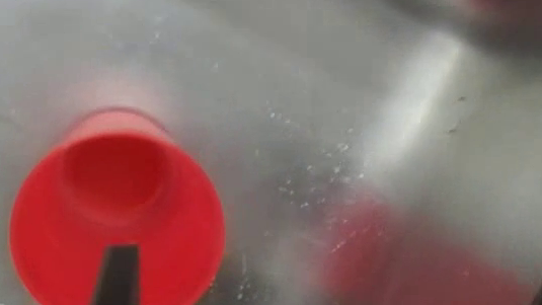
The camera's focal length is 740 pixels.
### how much deeper in the frame is the spot at (291, 286) than the spot at (457, 219)
(in centimetres) Just the number.
6.3

### Tell me the distance from the viewpoint to the spot at (149, 229). (in centimetres) Just the number.
33.0

### Estimate depth: the spot at (346, 186). (in centimetres) Just the number.
36.8

### Quick one: depth of the spot at (442, 166)? (in centimetres) Just the number.
34.3

### quick q: the spot at (176, 21) farther from cam than the spot at (499, 285)?
Yes.

